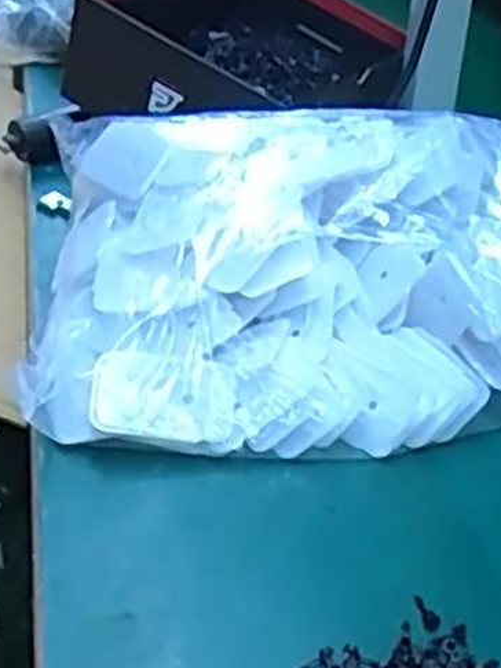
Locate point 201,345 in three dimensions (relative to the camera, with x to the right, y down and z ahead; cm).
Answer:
(-2.5, 0.5, 49.9)

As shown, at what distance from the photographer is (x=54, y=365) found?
495 mm

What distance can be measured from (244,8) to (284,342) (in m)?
0.443

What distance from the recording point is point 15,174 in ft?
2.451

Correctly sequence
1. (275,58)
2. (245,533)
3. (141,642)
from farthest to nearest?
(275,58), (245,533), (141,642)

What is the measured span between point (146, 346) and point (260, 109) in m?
0.207

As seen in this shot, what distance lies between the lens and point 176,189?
55.6 cm

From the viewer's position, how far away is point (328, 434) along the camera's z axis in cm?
49.0

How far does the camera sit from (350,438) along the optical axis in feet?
1.634

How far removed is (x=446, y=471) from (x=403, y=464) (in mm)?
24

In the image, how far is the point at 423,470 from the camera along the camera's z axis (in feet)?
1.619

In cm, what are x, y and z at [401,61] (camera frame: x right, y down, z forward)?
(12.7, -23.0, 78.0)

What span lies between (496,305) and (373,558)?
157mm

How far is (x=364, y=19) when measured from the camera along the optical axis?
0.818 meters

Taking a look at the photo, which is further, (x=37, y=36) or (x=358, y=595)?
(x=37, y=36)

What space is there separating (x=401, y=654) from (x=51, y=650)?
5.50 inches

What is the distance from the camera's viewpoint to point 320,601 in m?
0.424

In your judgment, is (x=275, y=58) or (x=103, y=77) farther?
(x=275, y=58)

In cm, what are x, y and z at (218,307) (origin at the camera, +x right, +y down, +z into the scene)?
(-1.7, -1.4, 51.3)

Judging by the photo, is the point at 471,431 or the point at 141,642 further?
the point at 471,431

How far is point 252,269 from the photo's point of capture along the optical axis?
1.687 ft

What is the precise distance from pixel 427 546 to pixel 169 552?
0.121 metres

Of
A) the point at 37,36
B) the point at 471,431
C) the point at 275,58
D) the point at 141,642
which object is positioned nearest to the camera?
the point at 141,642
